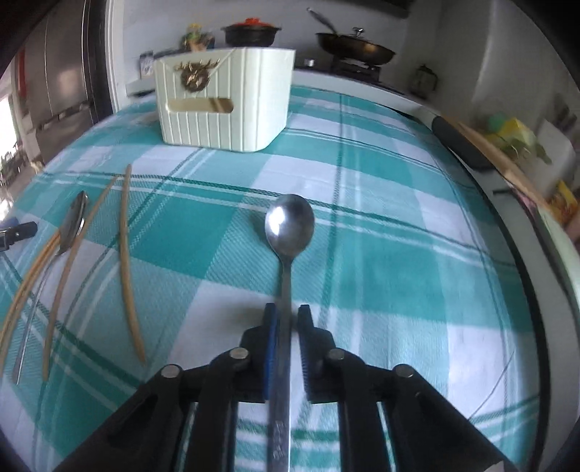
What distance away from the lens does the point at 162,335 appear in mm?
109

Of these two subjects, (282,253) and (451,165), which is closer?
(282,253)

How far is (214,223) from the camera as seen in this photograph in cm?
16.6

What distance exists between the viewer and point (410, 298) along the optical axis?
140 millimetres

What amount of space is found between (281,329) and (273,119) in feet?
0.76

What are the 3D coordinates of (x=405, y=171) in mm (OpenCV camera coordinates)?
(162, -108, 258)

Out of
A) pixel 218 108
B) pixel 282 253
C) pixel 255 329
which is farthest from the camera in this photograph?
pixel 218 108

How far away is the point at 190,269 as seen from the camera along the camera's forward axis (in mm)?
139

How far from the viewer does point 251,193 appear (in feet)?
0.63

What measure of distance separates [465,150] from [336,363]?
0.47 metres

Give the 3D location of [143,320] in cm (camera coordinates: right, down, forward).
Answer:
(-8.8, 4.3, 11.3)

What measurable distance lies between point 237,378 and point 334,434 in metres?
0.07

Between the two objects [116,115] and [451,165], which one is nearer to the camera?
[451,165]

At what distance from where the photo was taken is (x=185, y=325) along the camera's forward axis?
11.6cm

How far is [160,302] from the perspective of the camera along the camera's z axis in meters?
0.12

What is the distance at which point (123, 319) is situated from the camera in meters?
0.11

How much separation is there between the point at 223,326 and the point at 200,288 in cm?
2.9

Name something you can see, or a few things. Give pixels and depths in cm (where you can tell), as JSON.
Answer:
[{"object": "cream ribbed basket", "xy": [225, 101], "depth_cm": 19.1}, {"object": "steel spoon", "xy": [289, 226], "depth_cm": 15.2}, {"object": "pan", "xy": [355, 50]}, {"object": "pot", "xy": [251, 32]}]
